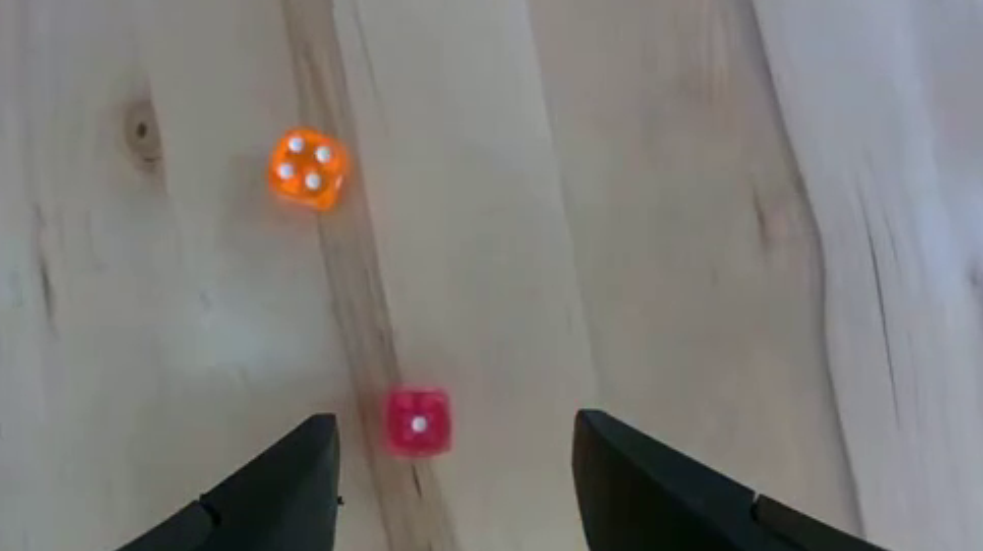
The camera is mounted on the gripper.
**Question:** How should I move — left/right, up/down — so the gripper aims at the orange-red die @ [310, 157]?
**Answer:** The end effector points straight at the orange-red die @ [310, 157] after shifting 3.1 cm left and 4.2 cm up.

**Question:** What distance is the small red die @ [418, 415] from the robot's fingertips?
**Answer:** Distance from the fingertips to the small red die @ [418, 415]: 3.2 cm.

**Question:** Tool tip moves 9 cm along its heading. Still short of the orange-red die @ [310, 157] afterwards?
**Answer:** No.

